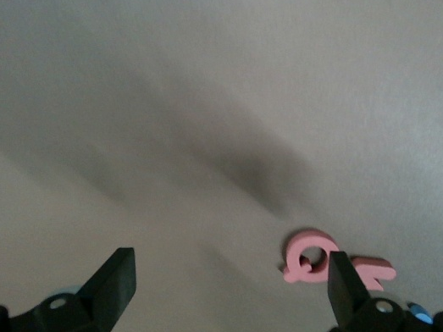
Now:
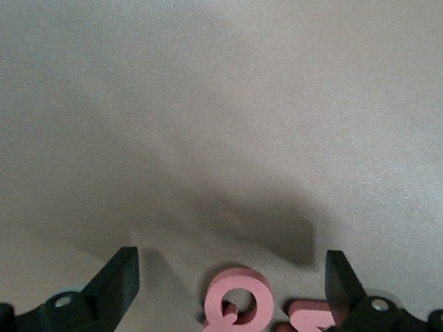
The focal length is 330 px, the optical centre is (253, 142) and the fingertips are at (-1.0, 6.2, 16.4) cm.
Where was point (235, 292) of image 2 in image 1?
[310, 248]
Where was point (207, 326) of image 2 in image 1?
[288, 273]
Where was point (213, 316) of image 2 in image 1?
[293, 266]
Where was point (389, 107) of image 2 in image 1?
out of view
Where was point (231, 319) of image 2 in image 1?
[307, 269]
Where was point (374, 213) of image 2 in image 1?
[427, 194]
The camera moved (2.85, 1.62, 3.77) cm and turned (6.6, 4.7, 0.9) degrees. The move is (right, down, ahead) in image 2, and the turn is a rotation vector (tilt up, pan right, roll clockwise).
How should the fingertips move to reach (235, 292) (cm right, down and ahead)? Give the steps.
Match in image 1: (310, 248)
Lens distortion: small
With the camera's turn undone = (310, 248) rotated by (-6.6, -4.7, -0.9) degrees = (286, 290)
Disparity in x = 286 − 235 = 51 px
Pixels from centre = 286 − 253 = 33 px
Depth = (focal length × move right − pixels from centre × move ahead) ÷ disparity = (330 × 2.85 − 33 × 3.77) ÷ 51 = (940.5 − 124.41) ÷ 51 = 816.09 ÷ 51 = 16.0 cm
Right of the camera = (x − centre x) × depth ÷ focal length = (235 − 253) × 16.0 ÷ 330 = -0.9 cm
Down from the camera = (y − centre y) × depth ÷ focal length = (292 − 142) × 16.0 ÷ 330 = 7.3 cm
Offset = (right, down, depth) − fingertips = (-0.9, 7.3, 16.0) − (-1.0, 6.2, 16.4) = (0.1, 1.1, -0.4) cm
Between the fingers? maybe
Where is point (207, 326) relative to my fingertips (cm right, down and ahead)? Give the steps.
Match in image 1: (288, 273)
Lens distortion: small
With the camera's turn undone = (288, 273) rotated by (-6.6, -4.7, -0.9) degrees = (264, 318)
Disparity in x = 264 − 207 = 57 px
Pixels from centre = 264 − 253 = 11 px
Depth = (focal length × move right − pixels from centre × move ahead) ÷ disparity = (330 × 2.85 − 11 × 3.77) ÷ 57 = (940.5 − 41.47) ÷ 57 = 899.03 ÷ 57 = 15.8 cm
Right of the camera = (x − centre x) × depth ÷ focal length = (207 − 253) × 15.8 ÷ 330 = -2.2 cm
Down from the camera = (y − centre y) × depth ÷ focal length = (326 − 142) × 15.8 ÷ 330 = 8.8 cm
Offset = (right, down, depth) − fingertips = (-2.2, 8.8, 15.8) − (-1.0, 6.2, 16.4) = (-1.2, 2.6, -0.6) cm
Between the fingers? no
